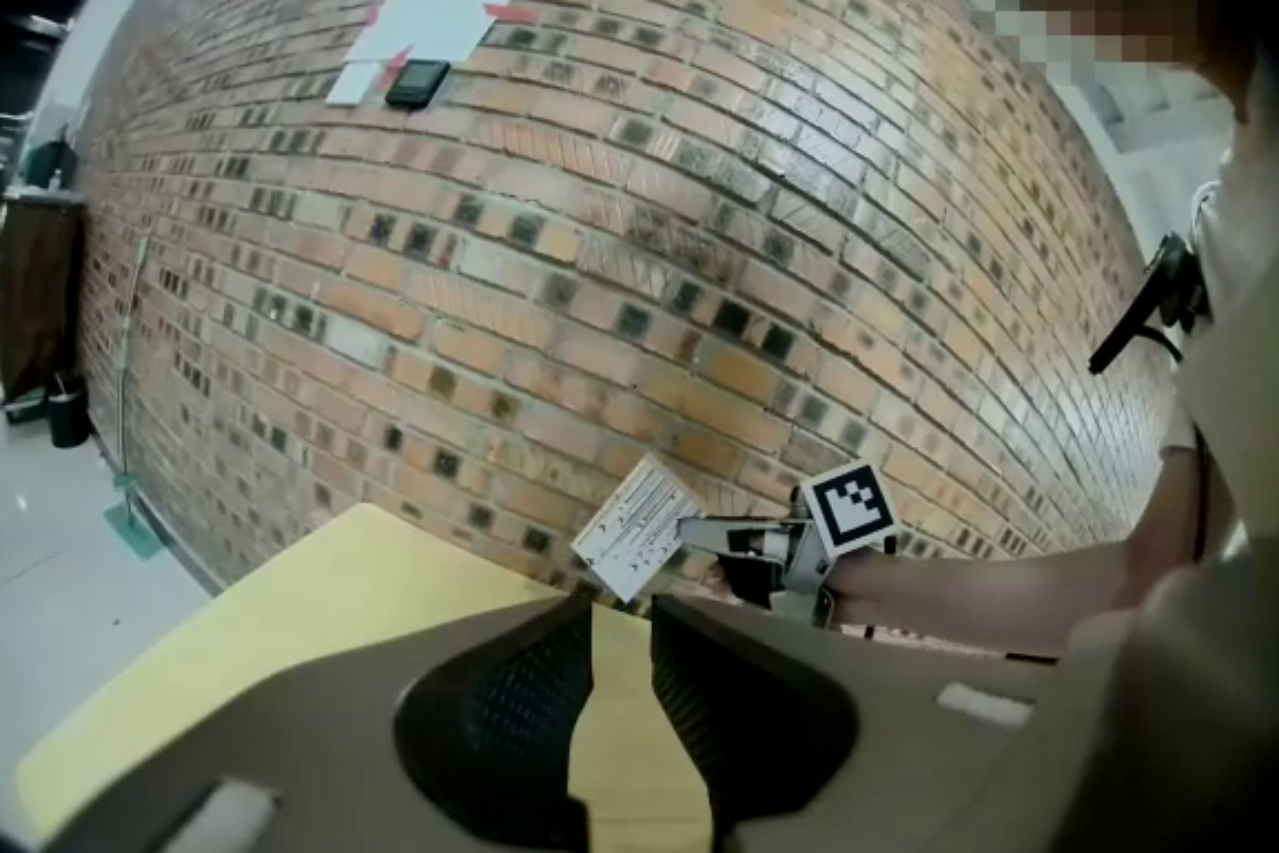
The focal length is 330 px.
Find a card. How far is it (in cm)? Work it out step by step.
Position in the image: (637, 528)
Endpoints: (596, 575), (680, 481)
Size in the image = √((680 - 596)² + (575 - 481)²) = 126 px
True size ≈ 13.9 cm
Depth = focal length × true size / size in the image = 330 × 13.9 / 126 = 36.4 cm
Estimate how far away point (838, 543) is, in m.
0.22
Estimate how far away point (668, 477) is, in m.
0.35
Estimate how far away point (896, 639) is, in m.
0.57
